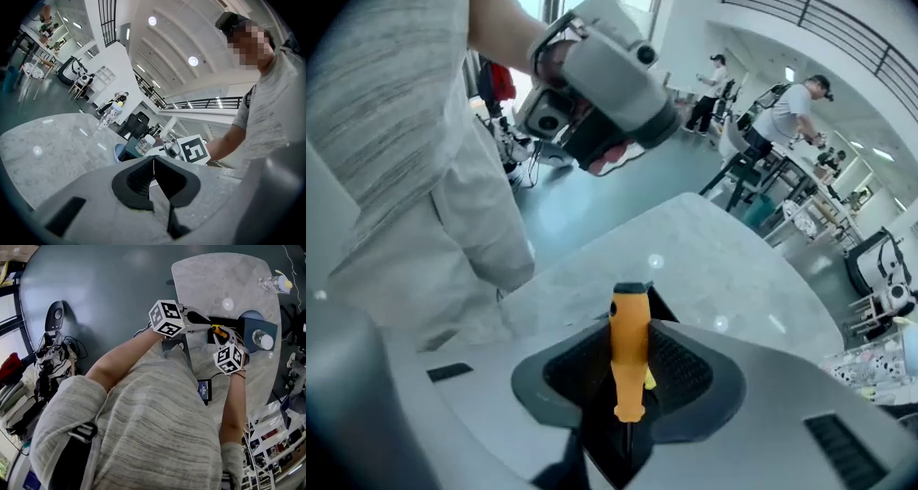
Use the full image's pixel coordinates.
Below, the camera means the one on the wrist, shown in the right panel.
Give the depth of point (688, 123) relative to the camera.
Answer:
Around 2.507 m.
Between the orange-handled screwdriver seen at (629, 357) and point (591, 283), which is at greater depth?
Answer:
Point (591, 283).
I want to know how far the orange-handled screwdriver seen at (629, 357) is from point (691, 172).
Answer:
Around 2.076 m.
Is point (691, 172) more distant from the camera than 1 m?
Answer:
Yes.
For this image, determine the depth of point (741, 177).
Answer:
Around 0.935 m.
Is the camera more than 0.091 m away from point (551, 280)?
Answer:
Yes.
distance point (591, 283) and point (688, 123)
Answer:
Around 3.650 m.
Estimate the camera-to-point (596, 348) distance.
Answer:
Around 0.086 m.
